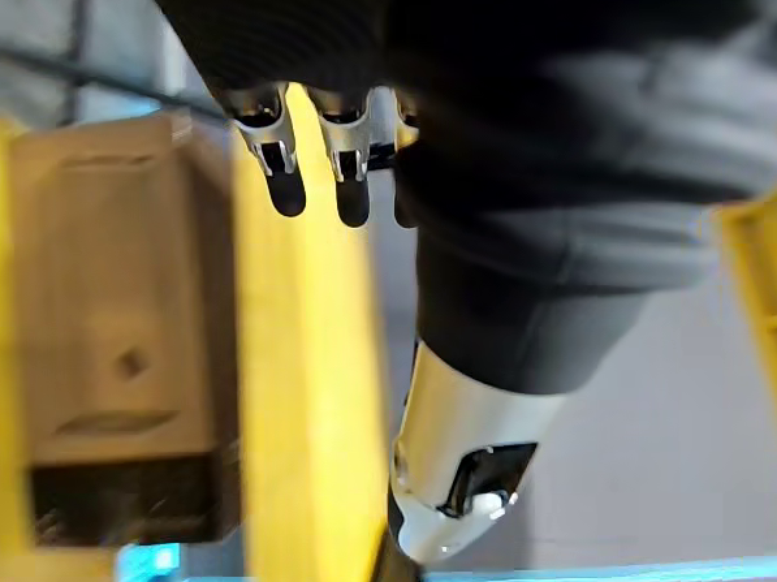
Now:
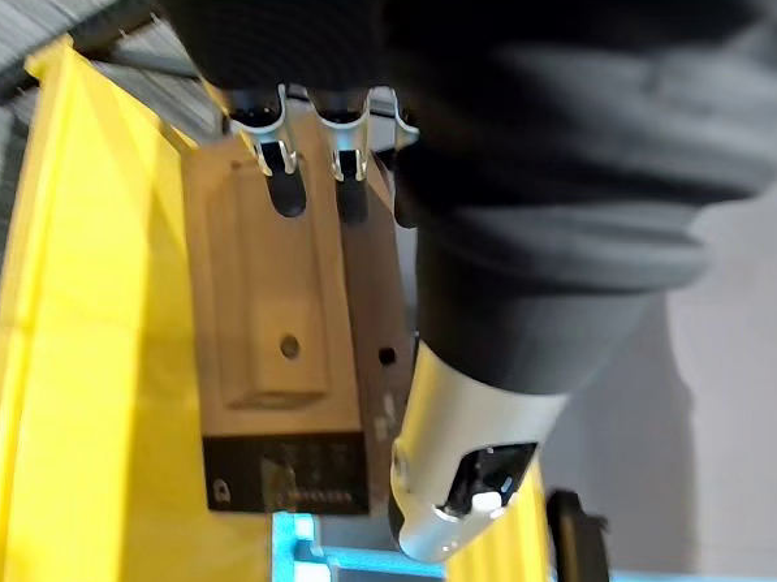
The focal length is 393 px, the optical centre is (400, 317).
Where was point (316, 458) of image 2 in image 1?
[162, 484]
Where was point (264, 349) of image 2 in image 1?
[103, 365]
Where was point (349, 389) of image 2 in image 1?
[201, 408]
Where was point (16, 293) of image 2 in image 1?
out of view
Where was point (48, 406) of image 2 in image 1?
out of view
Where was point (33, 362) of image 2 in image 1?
out of view
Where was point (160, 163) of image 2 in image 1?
out of view
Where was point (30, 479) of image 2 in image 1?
out of view
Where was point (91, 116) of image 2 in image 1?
out of view
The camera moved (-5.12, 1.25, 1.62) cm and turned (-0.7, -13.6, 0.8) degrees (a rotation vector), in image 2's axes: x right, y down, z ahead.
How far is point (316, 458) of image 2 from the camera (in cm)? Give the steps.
In image 1: (162, 484)
Lens distortion: small
With the camera's turn undone = (162, 484) rotated by (0.7, 13.6, -0.8) degrees = (278, 464)
Disparity in x = 278 - 316 = -38 px
Pixels from centre = 278 - 400 = -122 px
Depth = (focal length * move right - pixels from centre * move ahead) / disparity = (393 * (-5.12) - (-122) * 1.62) / (-38) = (-2012.16 - (-197.64)) / (-38) = -1814.52 / (-38) = 47.8 cm
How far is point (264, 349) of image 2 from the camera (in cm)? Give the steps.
In image 1: (103, 365)
Lens distortion: small
With the camera's turn undone = (103, 365) rotated by (0.7, 13.6, -0.8) degrees = (230, 357)
Disparity in x = 230 - 264 = -34 px
Pixels from centre = 230 - 400 = -170 px
Depth = (focal length * move right - pixels from centre * move ahead) / disparity = (393 * (-5.12) - (-170) * 1.62) / (-34) = (-2012.16 - (-275.4)) / (-34) = -1736.76 / (-34) = 51.1 cm
